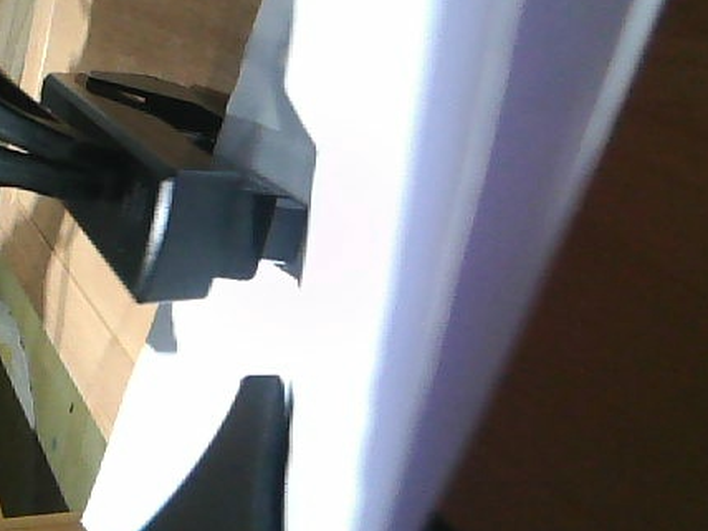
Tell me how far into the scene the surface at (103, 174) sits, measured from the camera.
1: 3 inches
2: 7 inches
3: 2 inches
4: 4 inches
2
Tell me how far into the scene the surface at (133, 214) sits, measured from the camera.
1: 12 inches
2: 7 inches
2
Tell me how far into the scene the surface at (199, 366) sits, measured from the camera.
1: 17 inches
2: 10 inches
2
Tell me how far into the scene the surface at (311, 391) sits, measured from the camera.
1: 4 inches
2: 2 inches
1
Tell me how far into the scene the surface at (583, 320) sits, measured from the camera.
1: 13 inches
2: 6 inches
2
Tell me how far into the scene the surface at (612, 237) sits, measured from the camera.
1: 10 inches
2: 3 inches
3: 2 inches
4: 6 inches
4
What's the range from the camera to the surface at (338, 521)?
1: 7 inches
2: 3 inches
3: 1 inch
2
